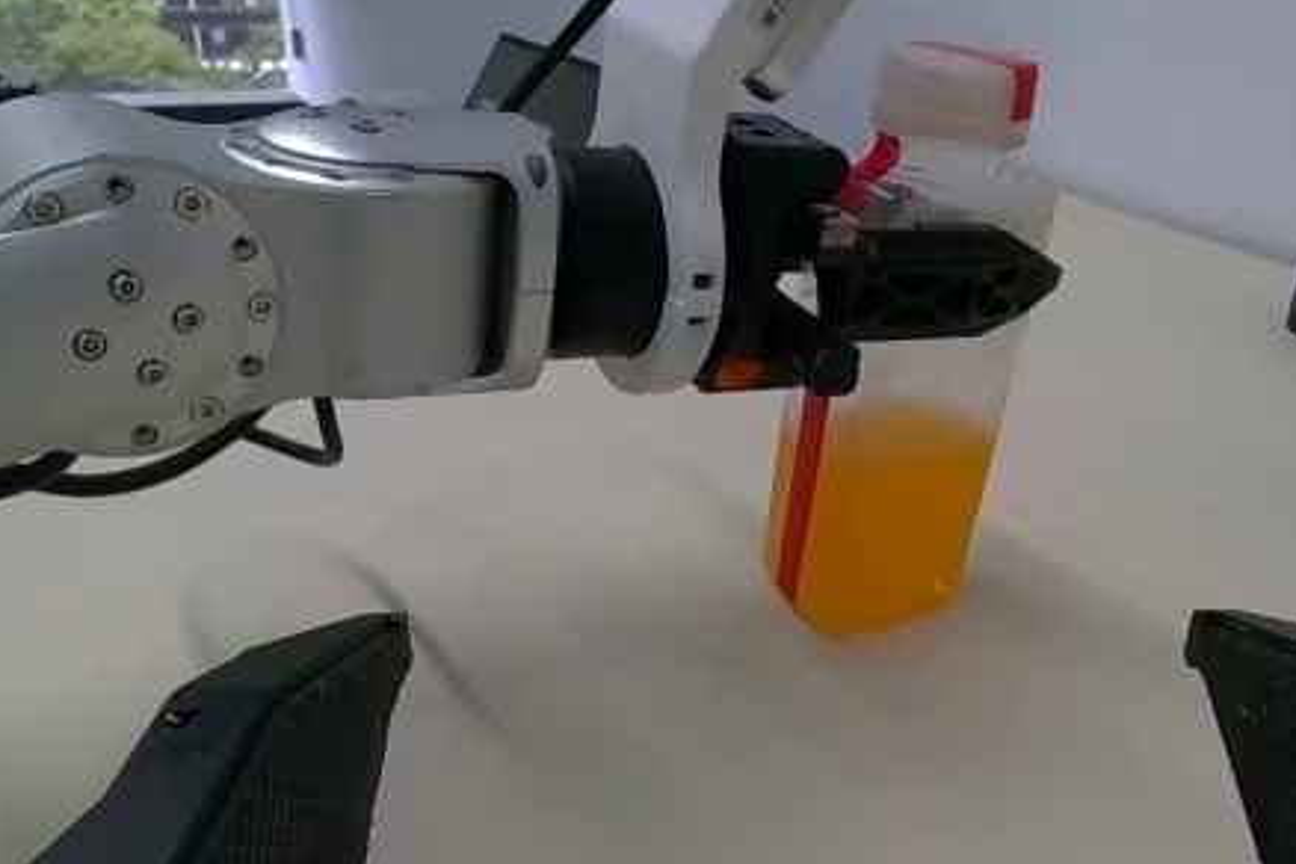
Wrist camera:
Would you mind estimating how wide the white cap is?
0.8 inches

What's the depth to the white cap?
10.4 inches

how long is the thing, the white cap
1.4 inches

